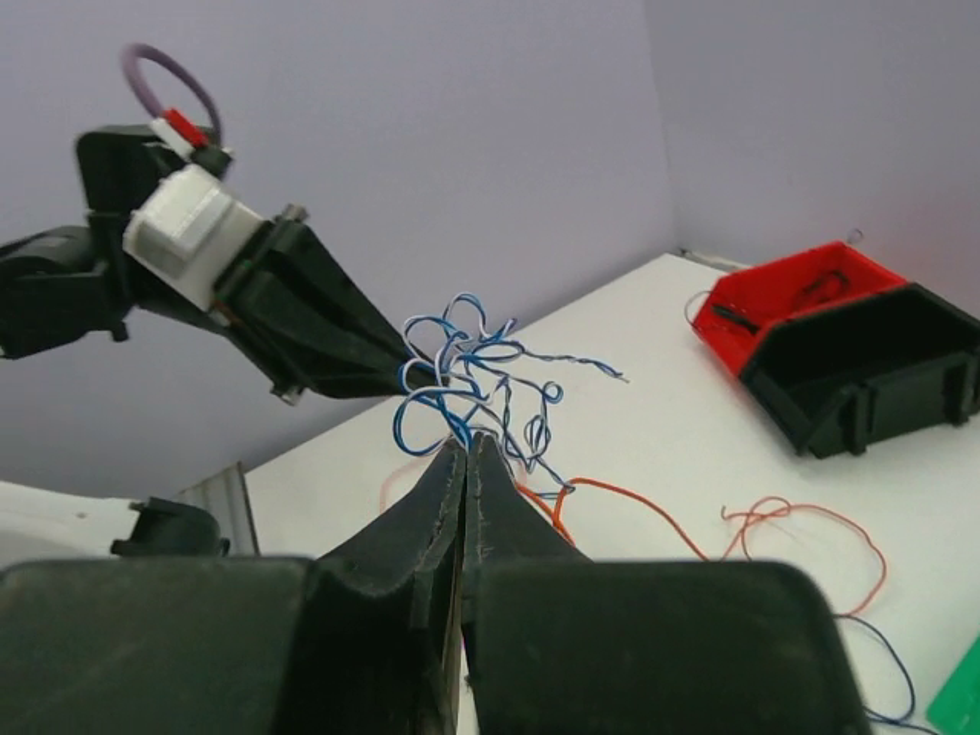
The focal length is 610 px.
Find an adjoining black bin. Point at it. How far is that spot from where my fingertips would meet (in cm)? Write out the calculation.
Where the fingertips would meet: pixel (471, 450), depth ≈ 14.9 cm
Adjoining black bin: pixel (829, 405), depth ≈ 48.8 cm
Forward = object depth - fingertip depth = 48.8 - 14.9 = 33.9 cm
Right of the fingertips ≈ 27.8 cm
Down from the fingertips ≈ 0.8 cm
Straight-line distance = sqrt(forward^2 + right^2 + down^2) = sqrt(33.9^2 + 27.8^2 + 0.8^2) = 43.8 cm
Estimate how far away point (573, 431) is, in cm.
65.7
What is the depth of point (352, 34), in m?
0.662
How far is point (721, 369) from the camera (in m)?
0.672
